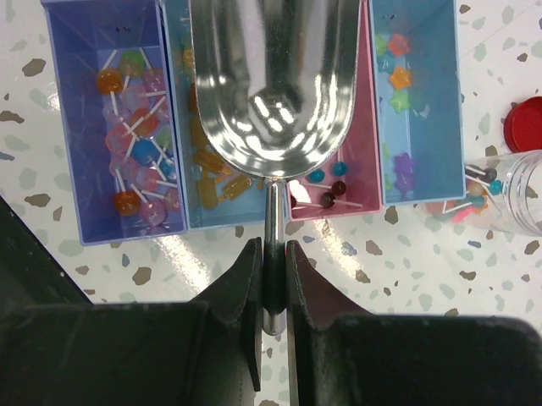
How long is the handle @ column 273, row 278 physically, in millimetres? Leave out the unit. 61
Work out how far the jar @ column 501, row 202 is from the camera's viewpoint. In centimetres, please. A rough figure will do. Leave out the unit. 24
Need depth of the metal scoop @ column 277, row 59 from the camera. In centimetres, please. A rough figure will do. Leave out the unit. 12
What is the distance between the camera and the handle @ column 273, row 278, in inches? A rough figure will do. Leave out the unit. 5
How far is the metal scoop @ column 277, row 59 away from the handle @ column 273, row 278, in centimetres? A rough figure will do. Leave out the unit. 8
